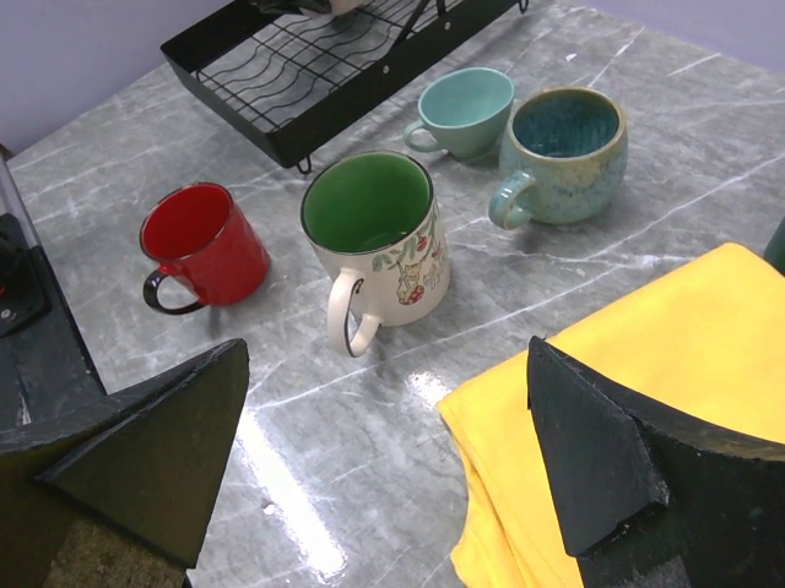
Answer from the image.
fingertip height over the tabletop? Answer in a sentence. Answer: The drop is 0.232 metres.
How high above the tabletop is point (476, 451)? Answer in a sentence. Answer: Its height is 0.029 metres.
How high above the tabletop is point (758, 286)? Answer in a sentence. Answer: Its height is 0.044 metres.
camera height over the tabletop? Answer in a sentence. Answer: The camera is at 0.365 metres.
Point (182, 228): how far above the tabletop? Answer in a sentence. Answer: It's 0.057 metres up.
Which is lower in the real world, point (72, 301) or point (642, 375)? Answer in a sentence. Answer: Point (72, 301) is lower.
